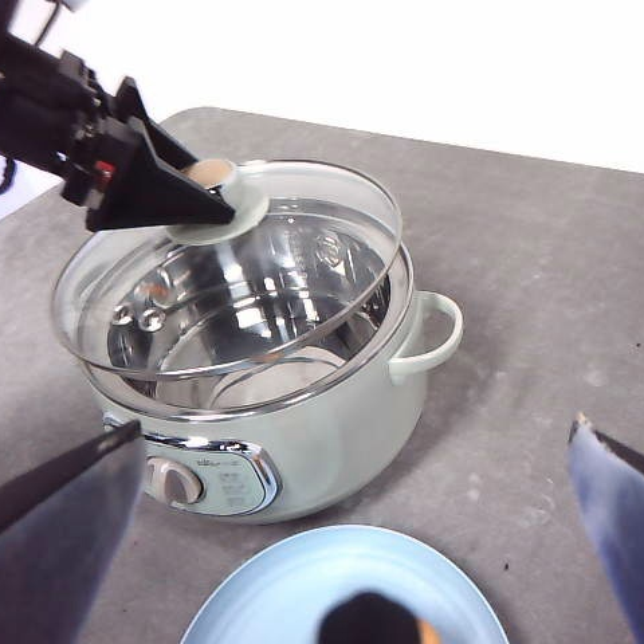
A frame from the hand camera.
### Would a leftward sideways sweep of the gripper, in the camera's view, be the direction that could clip the lid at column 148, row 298?
(A) no (B) yes
B

### Which side of the lid would you tap to send it toward the middle of the picture, right or left?
(A) left (B) right
A

